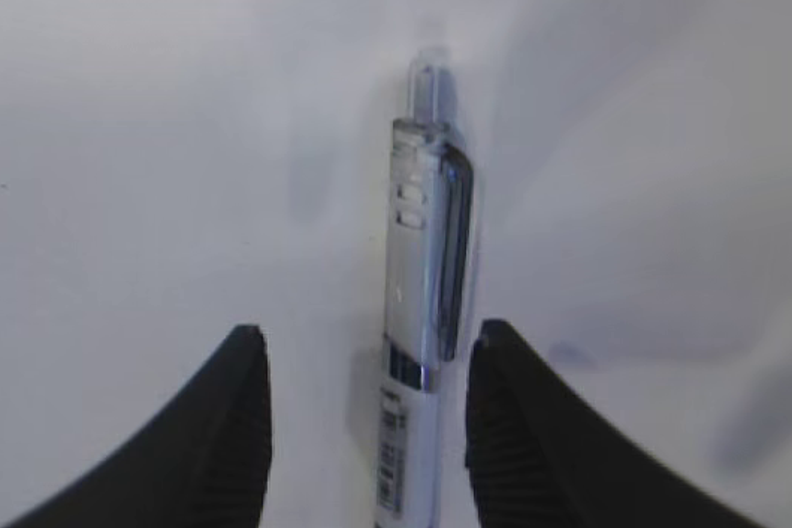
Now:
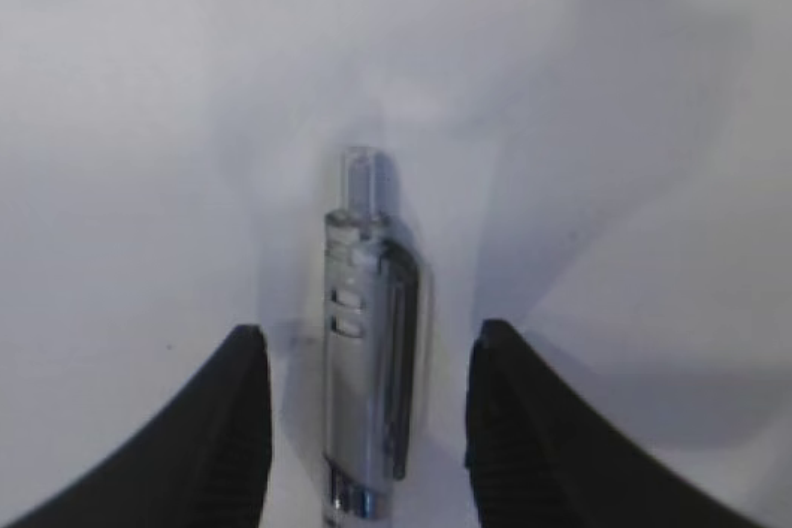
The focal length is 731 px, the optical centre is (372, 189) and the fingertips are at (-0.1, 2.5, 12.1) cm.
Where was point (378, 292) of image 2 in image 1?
[438, 189]
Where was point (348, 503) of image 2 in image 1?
[406, 375]
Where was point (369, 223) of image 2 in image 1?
[433, 127]
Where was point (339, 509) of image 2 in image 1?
[398, 381]
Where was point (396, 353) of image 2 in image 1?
[451, 246]
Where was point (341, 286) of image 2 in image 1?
[406, 182]
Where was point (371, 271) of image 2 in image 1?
[433, 169]
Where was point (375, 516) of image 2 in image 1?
[429, 389]
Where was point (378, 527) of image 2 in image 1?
[431, 399]
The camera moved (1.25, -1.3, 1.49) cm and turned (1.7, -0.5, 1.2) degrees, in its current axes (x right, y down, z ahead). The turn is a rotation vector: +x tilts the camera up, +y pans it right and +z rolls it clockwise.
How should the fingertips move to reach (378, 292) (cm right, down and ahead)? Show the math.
Match in image 1: (438, 189)
Lens distortion: small
Corrected for the turn = (438, 189) rotated by (-1.7, 0.5, -1.2) degrees = (445, 209)
Disparity in y = 209 − 292 = -83 px
Pixels from centre = 209 − 189 = 20 px
Depth = (focal length × move down − pixels from centre × move ahead) ÷ disparity = (731 × (-1.3) − 20 × 1.49) ÷ (-83) = (-950.3 − 29.8) ÷ (-83) = -980.1 ÷ (-83) = 11.8 cm
Right of the camera = (x − centre x) × depth ÷ focal length = (378 − 372) × 11.8 ÷ 731 = 0.1 cm
Down from the camera = (y − centre y) × depth ÷ focal length = (292 − 189) × 11.8 ÷ 731 = 1.7 cm
From the fingertips = (right, down, depth) − fingertips = (0.1, 1.7, 11.8) − (-0.1, 2.5, 12.1) = (0.2, -0.8, -0.3) cm
Between the fingers? yes
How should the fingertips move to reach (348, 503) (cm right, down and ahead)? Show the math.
Match in image 1: (406, 375)
Lens distortion: small
Corrected for the turn = (406, 375) rotated by (-1.7, 0.5, -1.2) degrees = (417, 398)
Disparity in y = 398 − 503 = -105 px
Pixels from centre = 398 − 189 = 209 px
Depth = (focal length × move down − pixels from centre × move ahead) ÷ disparity = (731 × (-1.3) − 209 × 1.49) ÷ (-105) = (-950.3 − 311.41) ÷ (-105) = -1261.71 ÷ (-105) = 12.0 cm
Right of the camera = (x − centre x) × depth ÷ focal length = (348 − 372) × 12.0 ÷ 731 = -0.4 cm
Down from the camera = (y − centre y) × depth ÷ focal length = (503 − 189) × 12.0 ÷ 731 = 5.2 cm
From the fingertips = (right, down, depth) − fingertips = (-0.4, 5.2, 12.0) − (-0.1, 2.5, 12.1) = (-0.3, 2.7, -0.1) cm
Between the fingers? no
